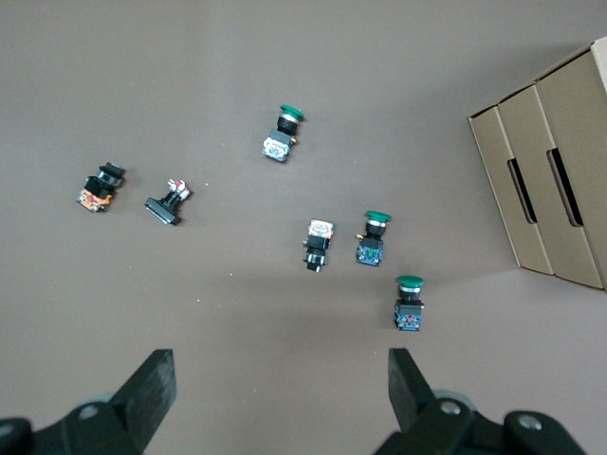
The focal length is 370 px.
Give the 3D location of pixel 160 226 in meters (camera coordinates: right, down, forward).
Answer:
(-0.227, -0.005, 0.572)

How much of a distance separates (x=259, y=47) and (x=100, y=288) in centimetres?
45.2

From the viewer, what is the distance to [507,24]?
1.743 ft

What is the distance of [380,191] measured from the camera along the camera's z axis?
55.5 centimetres

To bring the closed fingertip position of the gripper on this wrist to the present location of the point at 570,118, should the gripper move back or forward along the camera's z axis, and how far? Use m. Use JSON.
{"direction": "forward", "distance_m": 0.185}

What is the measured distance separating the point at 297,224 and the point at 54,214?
387 millimetres

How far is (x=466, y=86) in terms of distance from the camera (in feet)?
1.77

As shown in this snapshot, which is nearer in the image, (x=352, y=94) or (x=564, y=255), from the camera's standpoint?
(x=564, y=255)

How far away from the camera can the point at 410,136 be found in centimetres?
54.8

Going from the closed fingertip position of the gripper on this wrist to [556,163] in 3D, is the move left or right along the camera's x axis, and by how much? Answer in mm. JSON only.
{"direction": "right", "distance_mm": 279}

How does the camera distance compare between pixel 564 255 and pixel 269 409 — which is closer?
pixel 564 255

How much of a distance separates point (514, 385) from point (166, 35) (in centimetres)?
76.0

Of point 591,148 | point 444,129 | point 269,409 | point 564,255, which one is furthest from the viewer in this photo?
point 269,409

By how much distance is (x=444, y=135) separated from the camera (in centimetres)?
54.6

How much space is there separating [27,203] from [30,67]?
0.692 feet

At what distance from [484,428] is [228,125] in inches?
20.91

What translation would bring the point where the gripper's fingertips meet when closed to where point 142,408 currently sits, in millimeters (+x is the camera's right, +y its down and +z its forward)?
(-43, 0, -43)

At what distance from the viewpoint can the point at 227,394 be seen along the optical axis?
0.59 m

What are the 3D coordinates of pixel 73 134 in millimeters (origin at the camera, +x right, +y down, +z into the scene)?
(-364, -149, 569)

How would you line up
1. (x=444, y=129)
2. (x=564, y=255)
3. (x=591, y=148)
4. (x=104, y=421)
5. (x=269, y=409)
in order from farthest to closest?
1. (x=269, y=409)
2. (x=444, y=129)
3. (x=564, y=255)
4. (x=591, y=148)
5. (x=104, y=421)

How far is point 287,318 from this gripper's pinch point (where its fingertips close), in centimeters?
41.8

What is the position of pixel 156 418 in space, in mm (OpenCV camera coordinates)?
(-54, 69, 133)

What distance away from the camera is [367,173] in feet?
1.82

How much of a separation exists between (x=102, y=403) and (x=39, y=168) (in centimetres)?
60.6

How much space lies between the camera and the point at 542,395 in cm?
56.5

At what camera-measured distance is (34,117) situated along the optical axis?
0.57 m

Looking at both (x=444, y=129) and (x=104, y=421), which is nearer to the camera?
(x=104, y=421)
